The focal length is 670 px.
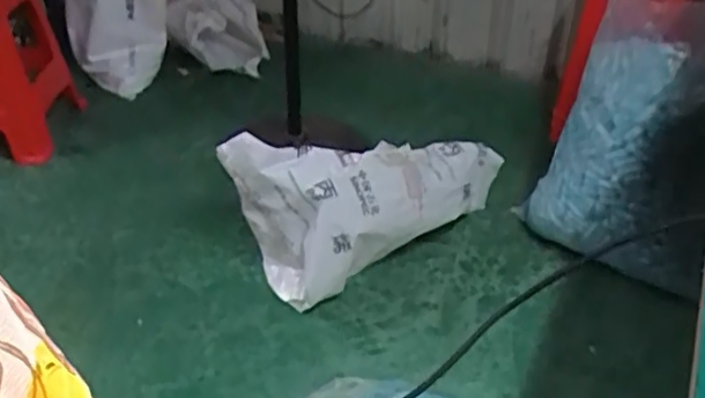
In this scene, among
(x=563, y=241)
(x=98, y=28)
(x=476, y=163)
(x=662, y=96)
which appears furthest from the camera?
(x=98, y=28)

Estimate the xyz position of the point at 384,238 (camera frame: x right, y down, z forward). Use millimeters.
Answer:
(75, 95, 1596)

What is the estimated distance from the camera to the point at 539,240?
6.240 feet

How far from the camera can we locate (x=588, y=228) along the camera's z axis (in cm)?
165.7

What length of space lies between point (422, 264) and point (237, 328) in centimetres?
54.6

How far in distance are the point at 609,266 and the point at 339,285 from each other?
674 mm

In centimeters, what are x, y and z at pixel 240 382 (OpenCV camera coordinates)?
(-24.0, 39.5, 145.0)

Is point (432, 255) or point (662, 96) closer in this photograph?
point (662, 96)

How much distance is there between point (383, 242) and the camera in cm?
160.1

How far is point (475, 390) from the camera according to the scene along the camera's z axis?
1.348m

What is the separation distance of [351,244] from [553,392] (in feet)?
1.749

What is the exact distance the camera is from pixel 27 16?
7.793 ft

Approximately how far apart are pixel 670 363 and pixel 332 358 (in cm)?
73.0

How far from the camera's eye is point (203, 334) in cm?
160.9

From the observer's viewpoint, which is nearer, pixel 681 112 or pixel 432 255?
pixel 681 112

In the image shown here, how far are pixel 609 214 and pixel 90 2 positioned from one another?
208.5cm

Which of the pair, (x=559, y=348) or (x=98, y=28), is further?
(x=98, y=28)

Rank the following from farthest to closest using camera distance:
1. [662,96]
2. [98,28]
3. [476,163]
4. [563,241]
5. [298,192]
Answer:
[98,28] > [476,163] > [563,241] > [298,192] > [662,96]

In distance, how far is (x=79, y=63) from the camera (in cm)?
273.0

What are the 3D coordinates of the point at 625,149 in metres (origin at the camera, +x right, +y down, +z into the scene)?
(0.591, -0.106, 1.455)

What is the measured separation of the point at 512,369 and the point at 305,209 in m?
0.628

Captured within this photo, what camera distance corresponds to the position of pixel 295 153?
158.5 cm

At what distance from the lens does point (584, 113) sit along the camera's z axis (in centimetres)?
163.5
